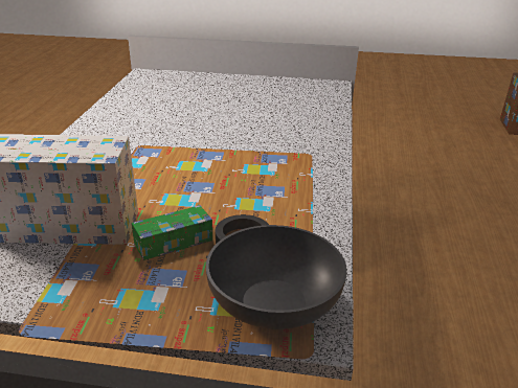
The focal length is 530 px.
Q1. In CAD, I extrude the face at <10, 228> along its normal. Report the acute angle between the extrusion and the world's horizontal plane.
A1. Approximately 0 degrees.

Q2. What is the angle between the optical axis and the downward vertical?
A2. Approximately 60 degrees.

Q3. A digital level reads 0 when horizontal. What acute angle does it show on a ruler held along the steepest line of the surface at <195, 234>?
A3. Approximately 90 degrees.

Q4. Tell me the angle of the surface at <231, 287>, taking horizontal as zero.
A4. Approximately 35 degrees.

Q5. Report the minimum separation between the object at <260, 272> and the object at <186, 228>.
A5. Approximately 9 centimeters.

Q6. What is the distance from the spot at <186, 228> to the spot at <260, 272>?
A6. Approximately 16 centimeters.

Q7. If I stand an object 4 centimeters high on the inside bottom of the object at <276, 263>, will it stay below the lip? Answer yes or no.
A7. Yes.

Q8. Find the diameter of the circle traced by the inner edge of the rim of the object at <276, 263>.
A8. Approximately 21 centimeters.

